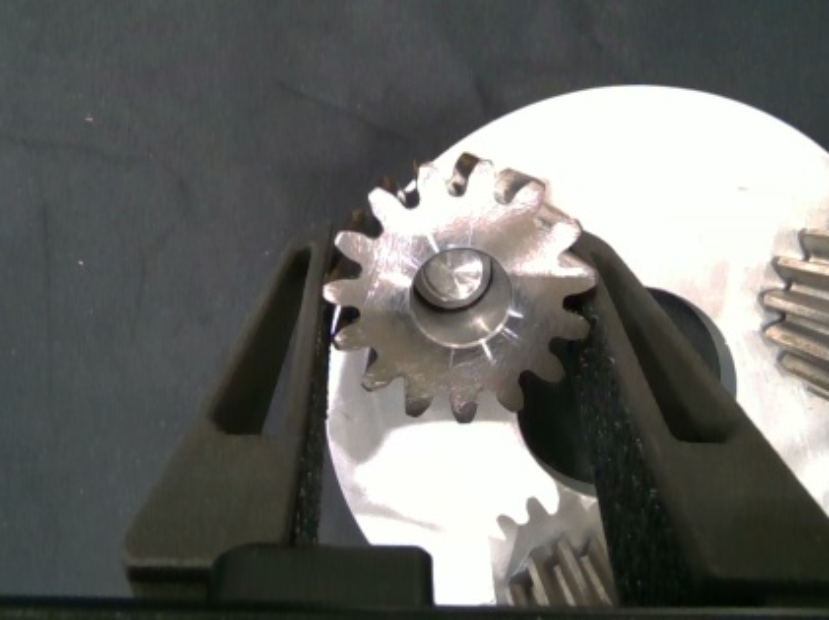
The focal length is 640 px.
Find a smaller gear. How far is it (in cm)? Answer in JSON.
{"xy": [414, 335], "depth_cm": 10.5}
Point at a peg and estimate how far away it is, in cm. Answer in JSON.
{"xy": [453, 280], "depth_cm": 11.3}
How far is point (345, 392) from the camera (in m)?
0.147
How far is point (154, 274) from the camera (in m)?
0.151
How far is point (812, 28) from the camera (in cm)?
14.7
